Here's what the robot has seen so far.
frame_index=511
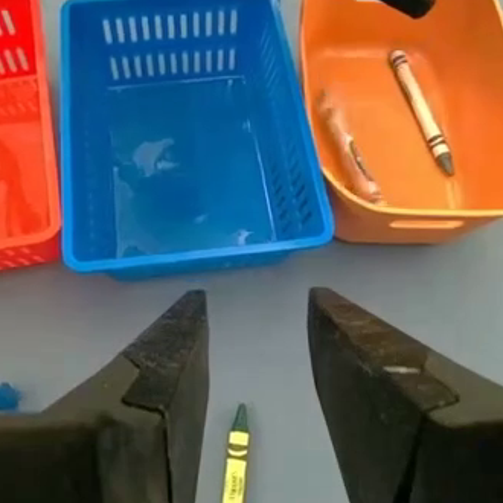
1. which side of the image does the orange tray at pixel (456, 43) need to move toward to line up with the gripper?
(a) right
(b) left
b
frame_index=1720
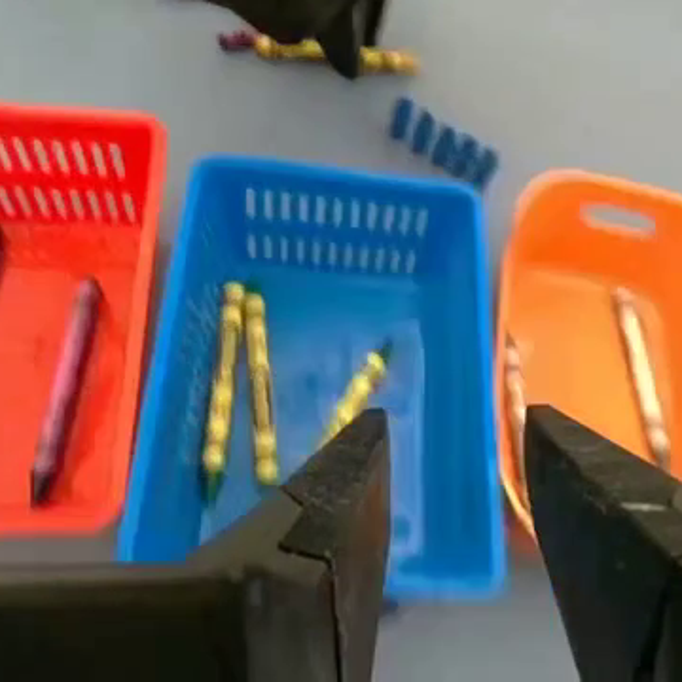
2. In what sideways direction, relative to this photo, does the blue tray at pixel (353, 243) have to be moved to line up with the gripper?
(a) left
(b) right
b
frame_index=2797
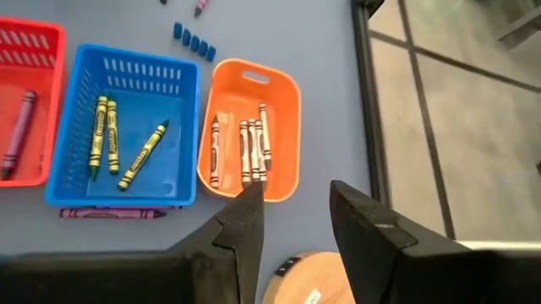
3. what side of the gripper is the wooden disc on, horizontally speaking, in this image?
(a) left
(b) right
b
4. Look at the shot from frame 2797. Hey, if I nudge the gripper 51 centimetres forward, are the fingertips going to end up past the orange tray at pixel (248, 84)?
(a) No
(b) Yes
b
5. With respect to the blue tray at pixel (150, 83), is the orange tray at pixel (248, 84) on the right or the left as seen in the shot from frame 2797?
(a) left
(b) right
b
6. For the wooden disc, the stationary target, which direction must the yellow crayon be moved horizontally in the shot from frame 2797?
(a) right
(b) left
a
